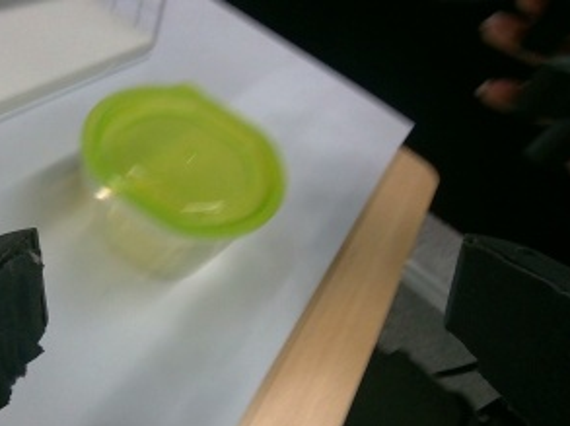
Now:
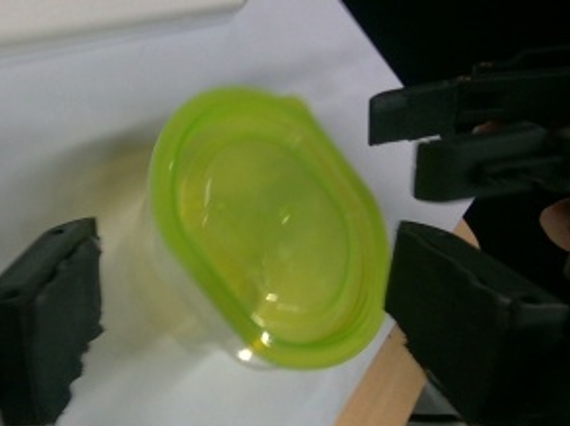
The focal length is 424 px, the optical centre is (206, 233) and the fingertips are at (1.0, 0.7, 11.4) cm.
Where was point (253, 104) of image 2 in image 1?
[148, 96]
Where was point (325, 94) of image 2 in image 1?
[243, 91]
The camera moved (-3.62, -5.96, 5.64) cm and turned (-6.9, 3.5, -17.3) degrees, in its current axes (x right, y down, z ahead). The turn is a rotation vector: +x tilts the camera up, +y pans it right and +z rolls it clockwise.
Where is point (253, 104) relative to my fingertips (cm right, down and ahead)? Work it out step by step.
Match in image 1: (148, 96)
Lens distortion: small
Without the rotation = (148, 96) rotated by (6.9, -3.5, 17.3) degrees = (172, 21)
Parallax in y = 21 - 104 = -83 px
Pixels from centre = 21 - 233 = -212 px
Depth = (focal length * move down - pixels from centre * move ahead) / parallax = (424 * (-5.96) - (-212) * 5.64) / (-83) = (-2527.04 - (-1195.68)) / (-83) = -1331.36 / (-83) = 16.0 cm
Right of the camera = (x - centre x) * depth / focal length = (253 - 206) * 16.0 / 424 = 1.8 cm
Down from the camera = (y - centre y) * depth / focal length = (104 - 233) * 16.0 / 424 = -4.9 cm
From the fingertips = (right, down, depth) - fingertips = (1.8, -4.9, 16.0) - (1.0, 0.7, 11.4) = (0.8, -5.6, 4.6) cm
Would the fingertips close on that exact spot? no
